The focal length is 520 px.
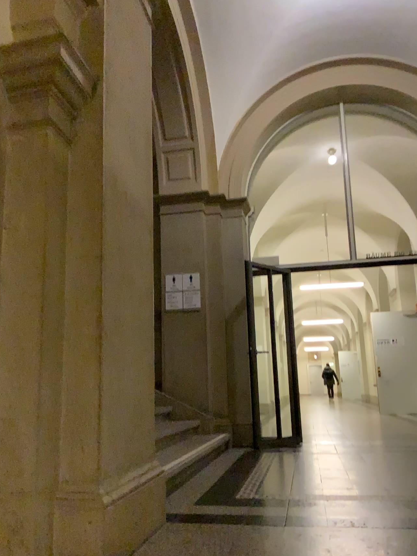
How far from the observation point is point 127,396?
7.65 ft

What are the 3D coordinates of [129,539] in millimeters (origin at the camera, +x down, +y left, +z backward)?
(1085, 326, -2127)

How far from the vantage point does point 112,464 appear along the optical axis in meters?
2.05

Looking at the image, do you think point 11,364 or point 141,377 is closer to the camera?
point 11,364

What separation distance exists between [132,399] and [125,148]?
1.25 m

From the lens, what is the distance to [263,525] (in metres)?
2.42

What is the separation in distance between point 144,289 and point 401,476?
7.03ft

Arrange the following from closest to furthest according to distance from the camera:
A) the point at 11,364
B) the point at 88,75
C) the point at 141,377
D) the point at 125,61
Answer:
the point at 11,364
the point at 88,75
the point at 141,377
the point at 125,61

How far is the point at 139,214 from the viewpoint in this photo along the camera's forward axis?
2694mm

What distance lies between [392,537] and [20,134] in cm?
227

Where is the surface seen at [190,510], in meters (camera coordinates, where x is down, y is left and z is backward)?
(1.23, 0.09, -2.72)

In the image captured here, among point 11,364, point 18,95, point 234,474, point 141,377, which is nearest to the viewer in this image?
point 11,364

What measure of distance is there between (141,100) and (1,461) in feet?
6.37

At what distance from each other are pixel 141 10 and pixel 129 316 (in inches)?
69.8

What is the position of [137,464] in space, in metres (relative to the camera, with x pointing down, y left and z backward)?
(0.85, 0.33, -2.35)

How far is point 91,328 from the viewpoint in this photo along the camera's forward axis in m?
2.03

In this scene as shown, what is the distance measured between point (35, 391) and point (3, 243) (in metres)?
0.56

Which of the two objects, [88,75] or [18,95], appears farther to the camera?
[88,75]

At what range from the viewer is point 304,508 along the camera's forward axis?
2.73m

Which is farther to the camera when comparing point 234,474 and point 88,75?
point 234,474

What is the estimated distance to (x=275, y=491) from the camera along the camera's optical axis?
3132 millimetres

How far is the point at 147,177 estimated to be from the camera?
2.79 meters

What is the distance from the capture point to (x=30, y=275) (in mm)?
1948
